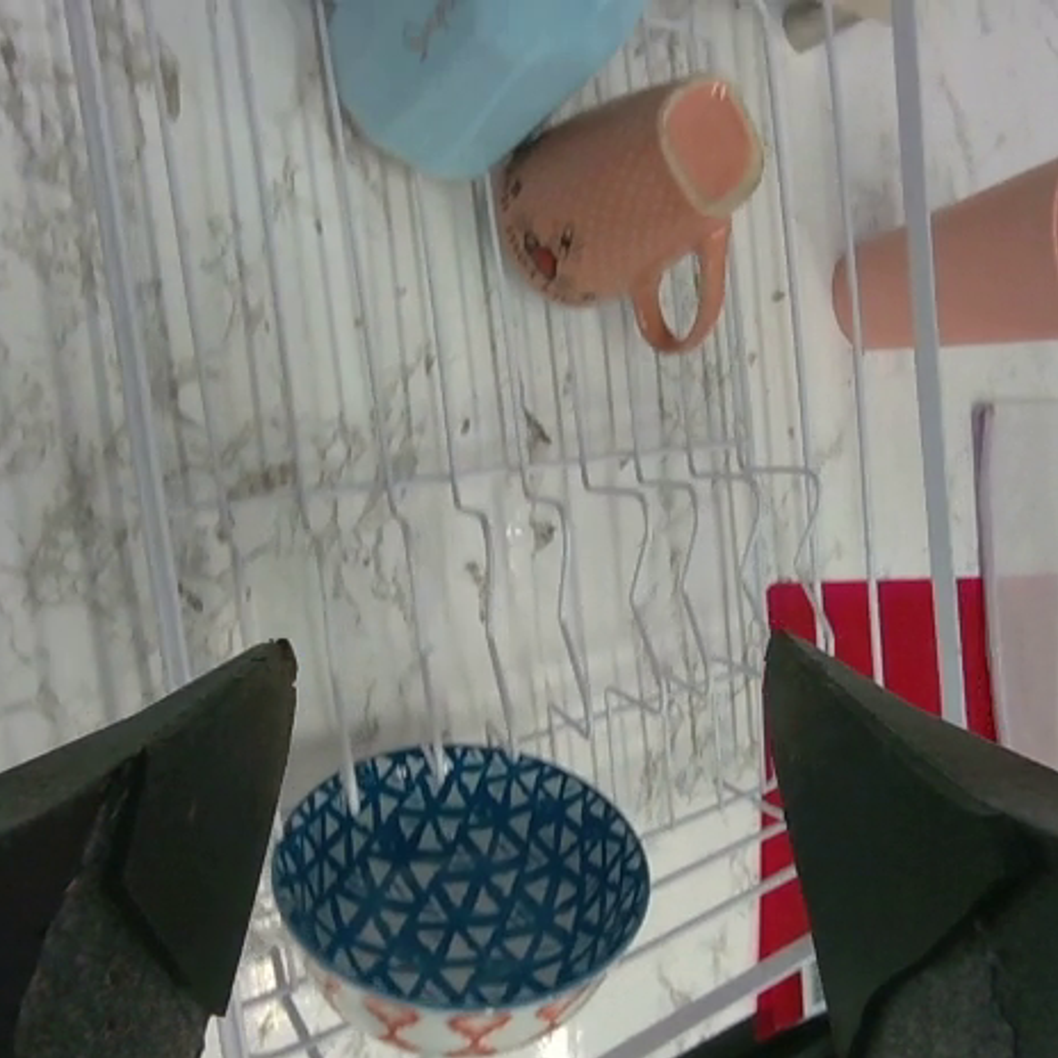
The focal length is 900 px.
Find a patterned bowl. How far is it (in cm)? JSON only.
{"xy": [461, 910], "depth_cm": 31.7}
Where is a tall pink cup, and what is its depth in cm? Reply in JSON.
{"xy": [1038, 251], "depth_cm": 39.3}
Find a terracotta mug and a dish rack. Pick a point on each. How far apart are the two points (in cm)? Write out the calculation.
Terracotta mug: pixel (623, 192), depth ≈ 29.6 cm
Dish rack: pixel (511, 523), depth ≈ 38.3 cm
Difference across the image ≈ 11.5 cm
Depth difference = 38.3 - 29.6 = 8.7 cm
Distance = √(difference across the image² + depth difference²) = √(11.5² + 8.7²) = 14.4 cm
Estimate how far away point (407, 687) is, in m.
0.357
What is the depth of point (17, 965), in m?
0.071
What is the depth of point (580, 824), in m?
0.316
